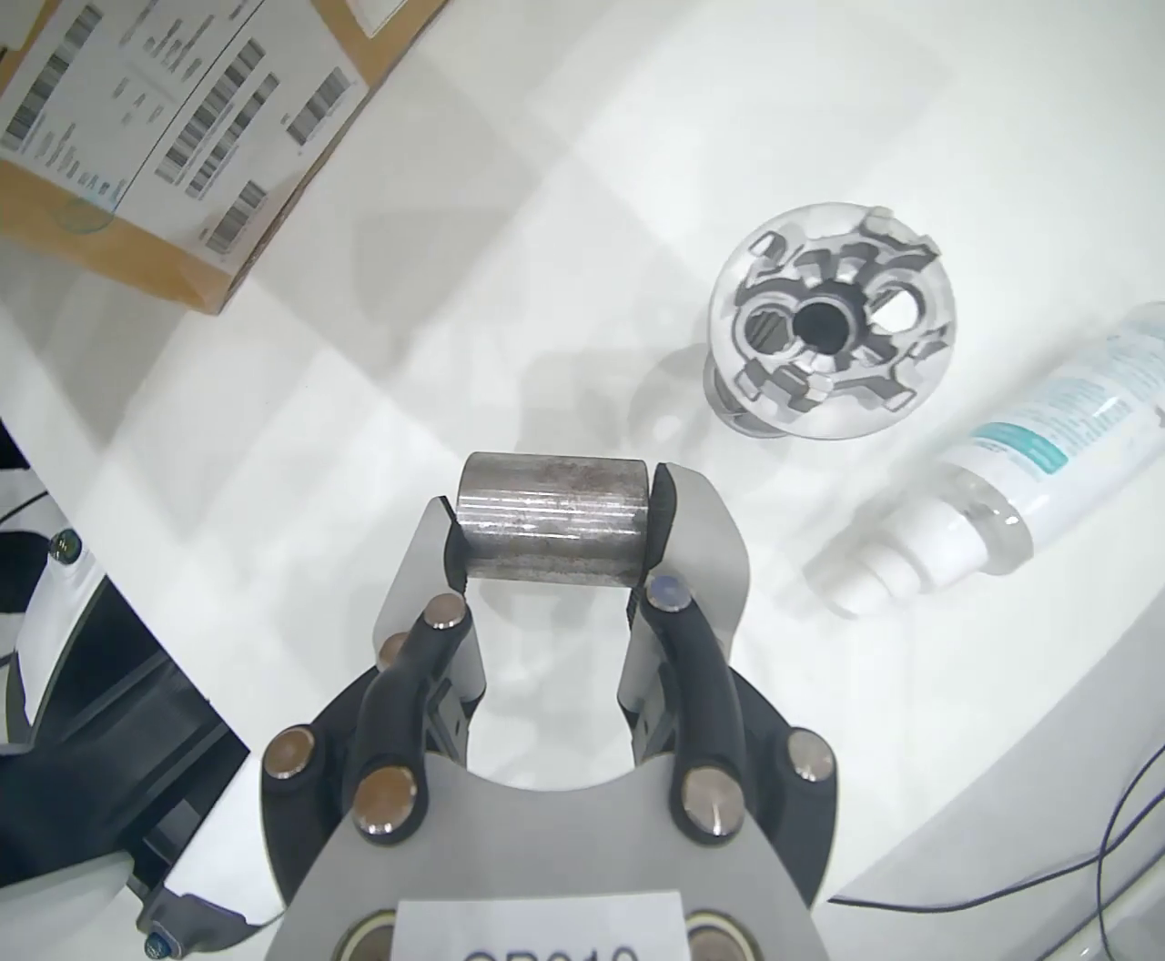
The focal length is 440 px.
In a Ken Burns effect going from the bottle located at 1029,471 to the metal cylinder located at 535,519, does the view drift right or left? left
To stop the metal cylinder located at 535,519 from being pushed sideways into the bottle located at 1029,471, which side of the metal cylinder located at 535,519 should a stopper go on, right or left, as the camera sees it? right
